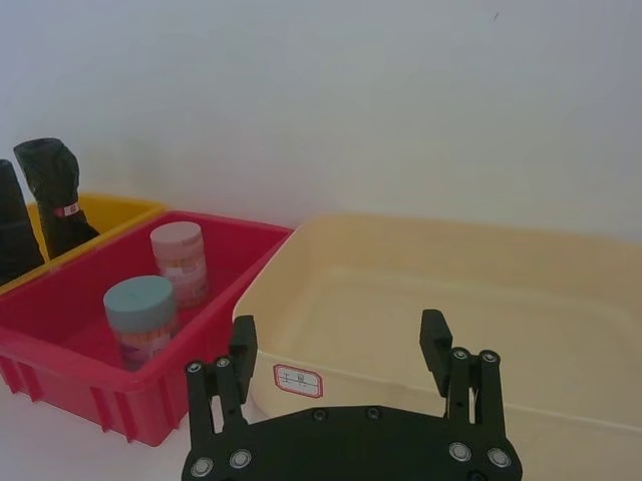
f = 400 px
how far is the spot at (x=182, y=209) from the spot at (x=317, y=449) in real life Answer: About 0.475 m.
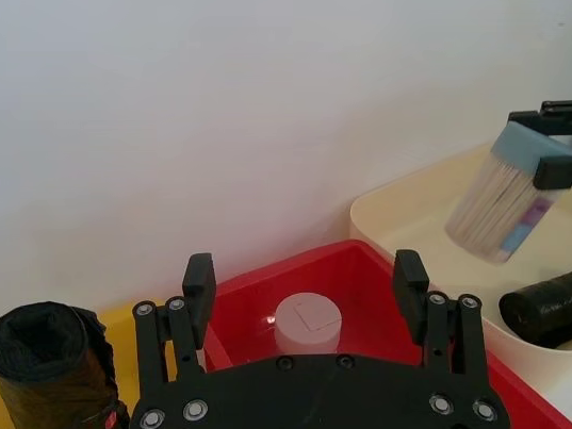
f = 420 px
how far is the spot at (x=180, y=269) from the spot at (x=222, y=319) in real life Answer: About 0.056 m.
